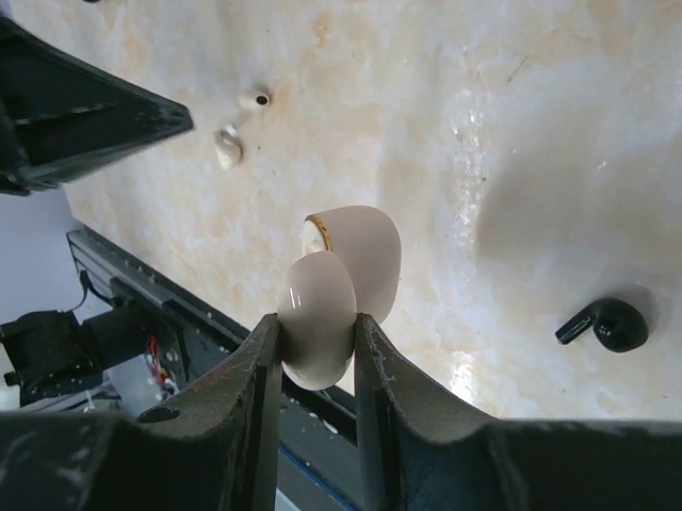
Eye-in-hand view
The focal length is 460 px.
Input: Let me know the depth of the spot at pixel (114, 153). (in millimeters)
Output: 226 mm
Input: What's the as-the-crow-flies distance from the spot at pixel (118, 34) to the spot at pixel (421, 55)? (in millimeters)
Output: 307 mm
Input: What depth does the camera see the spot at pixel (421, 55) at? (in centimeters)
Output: 18.1 cm
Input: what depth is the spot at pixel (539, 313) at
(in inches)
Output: 7.0 in
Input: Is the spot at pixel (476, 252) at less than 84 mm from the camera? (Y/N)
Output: N
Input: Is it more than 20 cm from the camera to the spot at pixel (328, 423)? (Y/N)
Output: Y
